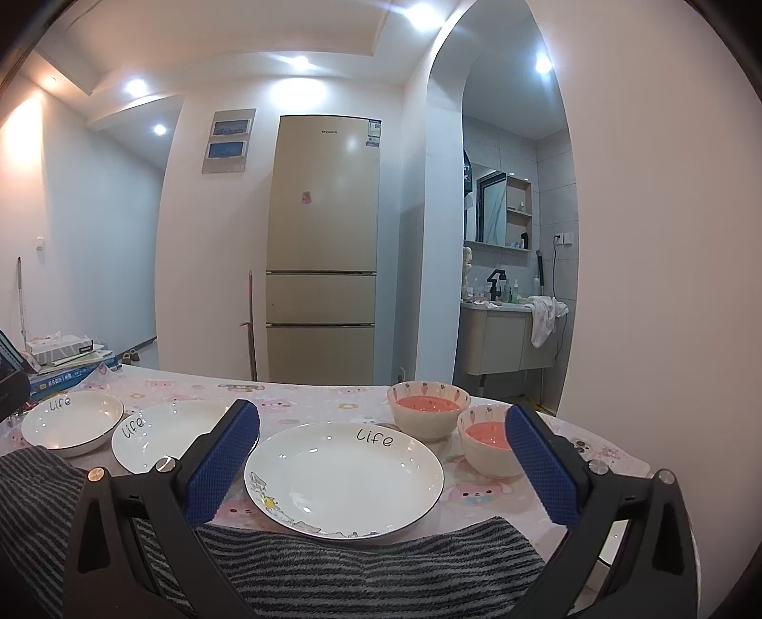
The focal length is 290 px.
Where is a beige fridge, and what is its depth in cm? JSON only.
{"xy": [324, 198], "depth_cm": 128.3}
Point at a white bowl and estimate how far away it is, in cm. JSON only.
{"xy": [493, 461], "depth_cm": 26.8}
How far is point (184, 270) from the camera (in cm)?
160.7
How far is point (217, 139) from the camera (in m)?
1.52
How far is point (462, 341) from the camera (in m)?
1.73
